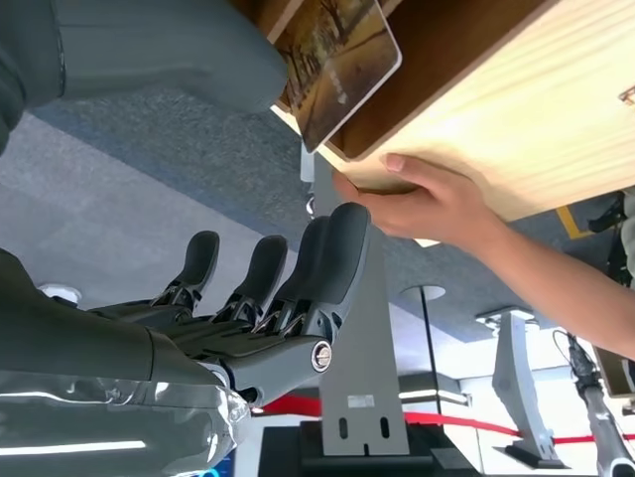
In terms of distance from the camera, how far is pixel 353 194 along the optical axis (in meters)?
0.42

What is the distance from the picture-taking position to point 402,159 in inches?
14.80

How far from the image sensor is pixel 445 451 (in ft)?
4.05

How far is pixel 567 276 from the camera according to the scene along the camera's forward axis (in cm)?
44.7

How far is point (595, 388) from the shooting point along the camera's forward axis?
192.4cm

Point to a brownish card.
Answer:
(340,55)
